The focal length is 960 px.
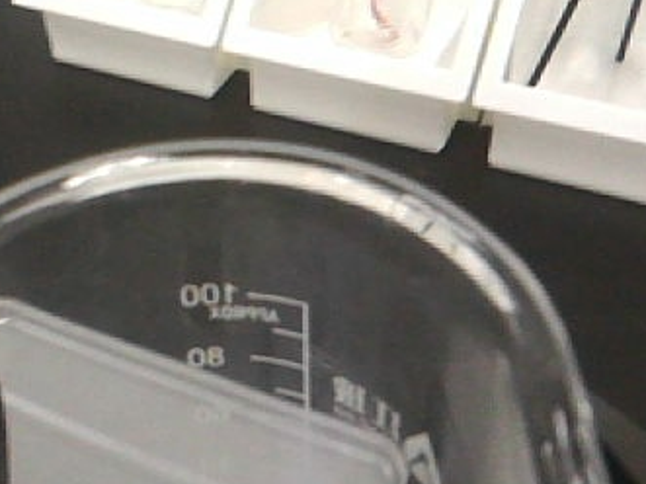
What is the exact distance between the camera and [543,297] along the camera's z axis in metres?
0.107

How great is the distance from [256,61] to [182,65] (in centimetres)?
5.7

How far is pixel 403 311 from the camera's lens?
0.114 meters

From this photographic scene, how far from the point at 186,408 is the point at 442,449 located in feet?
0.107

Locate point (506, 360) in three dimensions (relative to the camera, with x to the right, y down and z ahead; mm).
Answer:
(19, 12, 105)

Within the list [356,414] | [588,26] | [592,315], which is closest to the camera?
[356,414]

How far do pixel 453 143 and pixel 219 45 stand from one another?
161 millimetres

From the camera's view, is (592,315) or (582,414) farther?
(592,315)

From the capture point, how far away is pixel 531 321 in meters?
0.105

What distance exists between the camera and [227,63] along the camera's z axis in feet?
2.118

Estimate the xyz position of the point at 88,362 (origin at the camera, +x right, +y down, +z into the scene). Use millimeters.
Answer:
(-29, 15, 119)

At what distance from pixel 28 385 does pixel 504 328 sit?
0.056 metres

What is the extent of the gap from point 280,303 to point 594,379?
38.1 cm

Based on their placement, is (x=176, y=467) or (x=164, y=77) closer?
(x=176, y=467)

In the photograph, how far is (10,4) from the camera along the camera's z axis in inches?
29.10

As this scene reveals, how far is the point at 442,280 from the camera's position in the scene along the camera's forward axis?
0.110 metres

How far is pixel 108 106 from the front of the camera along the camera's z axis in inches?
24.89

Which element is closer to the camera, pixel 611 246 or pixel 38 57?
pixel 611 246

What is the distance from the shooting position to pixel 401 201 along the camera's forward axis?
0.112 meters

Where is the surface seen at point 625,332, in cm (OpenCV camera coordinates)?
(14.8, 4.4, 50.0)

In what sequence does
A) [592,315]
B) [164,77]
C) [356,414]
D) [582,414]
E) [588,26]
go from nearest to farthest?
[582,414] → [356,414] → [592,315] → [164,77] → [588,26]

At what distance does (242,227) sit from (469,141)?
0.521 metres

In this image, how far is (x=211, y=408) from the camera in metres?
0.124
